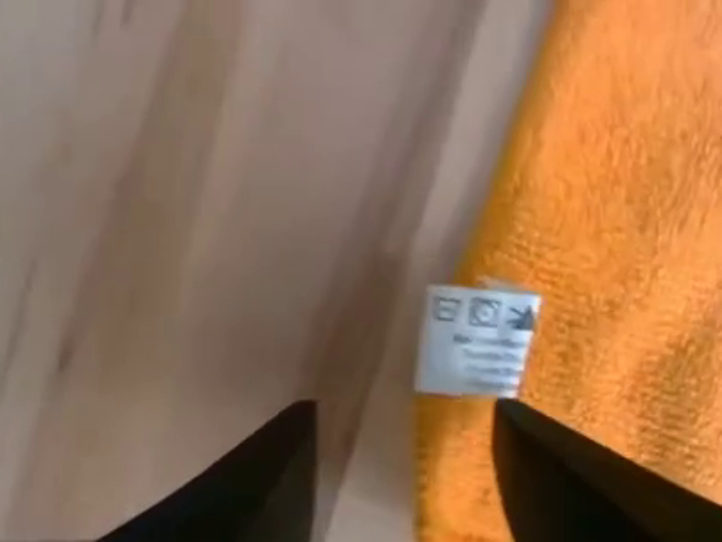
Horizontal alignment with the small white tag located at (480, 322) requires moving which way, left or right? Easy: right.
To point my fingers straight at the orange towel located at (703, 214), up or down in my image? The answer is up.
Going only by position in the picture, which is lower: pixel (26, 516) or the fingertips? In the picture, pixel (26, 516) appears lower than the fingertips.
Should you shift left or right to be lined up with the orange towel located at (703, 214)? I'm going with right.
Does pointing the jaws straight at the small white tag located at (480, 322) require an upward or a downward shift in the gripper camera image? Shift up, then it points at the small white tag located at (480, 322).
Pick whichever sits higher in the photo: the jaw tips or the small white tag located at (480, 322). The small white tag located at (480, 322) is higher in the photo.
